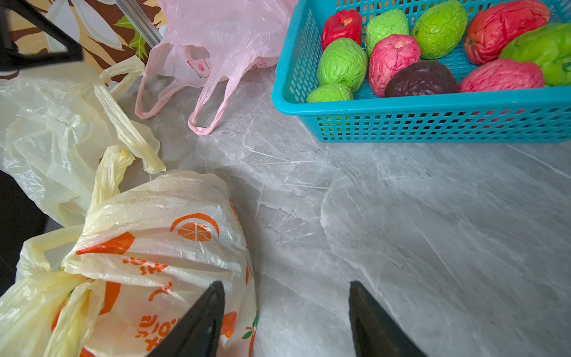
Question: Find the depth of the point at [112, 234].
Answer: 181 mm

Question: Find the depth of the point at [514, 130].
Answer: 208 mm

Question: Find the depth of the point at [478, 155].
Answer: 243 mm

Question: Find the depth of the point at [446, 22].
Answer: 268 mm

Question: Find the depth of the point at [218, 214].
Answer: 229 mm

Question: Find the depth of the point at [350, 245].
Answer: 241 mm

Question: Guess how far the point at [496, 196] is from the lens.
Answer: 220 mm

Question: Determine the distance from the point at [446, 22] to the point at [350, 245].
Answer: 304 mm

